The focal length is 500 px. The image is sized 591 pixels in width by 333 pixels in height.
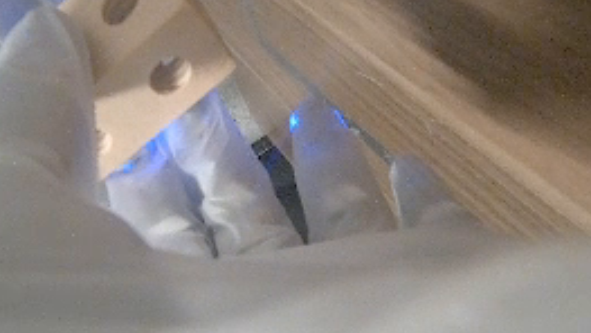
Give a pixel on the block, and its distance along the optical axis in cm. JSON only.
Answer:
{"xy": [142, 30], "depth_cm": 11.5}

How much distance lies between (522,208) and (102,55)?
0.199 metres

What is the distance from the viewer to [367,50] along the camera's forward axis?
0.968 ft

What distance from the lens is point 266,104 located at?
0.639 m

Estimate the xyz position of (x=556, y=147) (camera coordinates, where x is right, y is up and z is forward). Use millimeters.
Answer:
(97, 6, 197)

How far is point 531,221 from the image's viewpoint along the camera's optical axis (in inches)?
9.37

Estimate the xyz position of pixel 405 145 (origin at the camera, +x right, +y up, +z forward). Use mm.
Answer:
(67, 11, 318)

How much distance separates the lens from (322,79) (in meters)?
0.397

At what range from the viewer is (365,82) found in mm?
322

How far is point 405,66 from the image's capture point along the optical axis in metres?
0.265

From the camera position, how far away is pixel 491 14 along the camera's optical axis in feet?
0.622

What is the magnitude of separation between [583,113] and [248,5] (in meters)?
0.342

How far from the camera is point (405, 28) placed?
0.804ft
